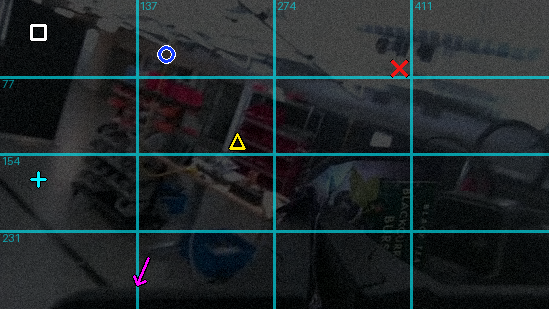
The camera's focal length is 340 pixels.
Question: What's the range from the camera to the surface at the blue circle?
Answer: Approximately 6.02 meters.

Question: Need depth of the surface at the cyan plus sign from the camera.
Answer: Close to 3.75 meters.

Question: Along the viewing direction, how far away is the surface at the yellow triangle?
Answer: Maybe 6.20 meters.

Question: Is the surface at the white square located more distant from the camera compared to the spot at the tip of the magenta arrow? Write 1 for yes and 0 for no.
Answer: 1

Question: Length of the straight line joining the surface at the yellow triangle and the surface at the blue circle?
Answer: roughly 1.98 meters

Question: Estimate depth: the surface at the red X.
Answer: The camera is 4.99 meters from the surface at the red X.

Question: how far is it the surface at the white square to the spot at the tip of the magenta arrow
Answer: roughly 3.94 meters

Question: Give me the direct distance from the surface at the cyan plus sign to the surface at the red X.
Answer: Around 4.91 meters, point to point.

